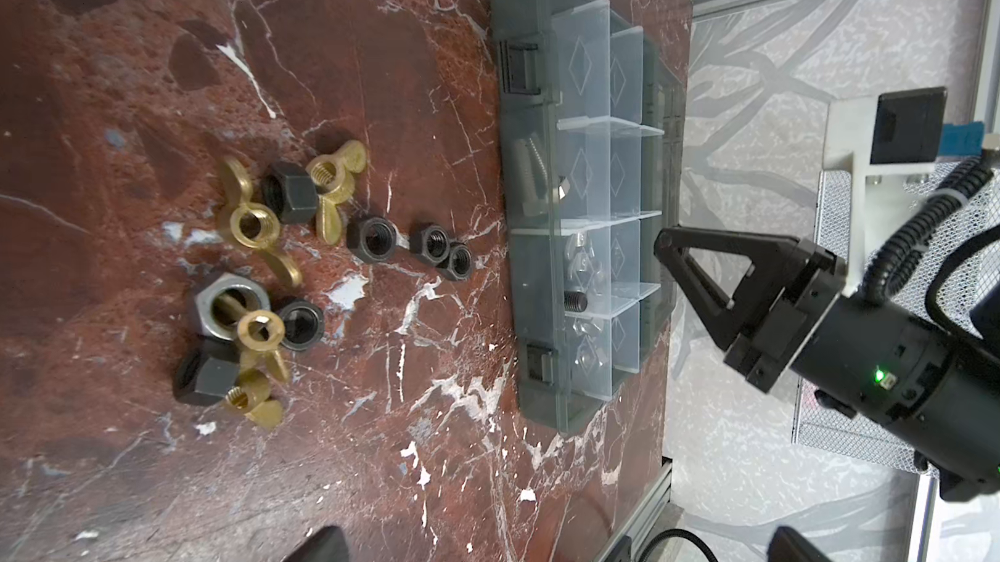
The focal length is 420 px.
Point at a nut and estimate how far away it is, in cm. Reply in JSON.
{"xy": [208, 368], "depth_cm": 14.8}
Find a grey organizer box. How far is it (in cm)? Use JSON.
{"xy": [590, 96], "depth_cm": 31.2}
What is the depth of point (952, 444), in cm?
19.7
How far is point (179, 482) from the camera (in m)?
0.16
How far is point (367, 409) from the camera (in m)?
0.23
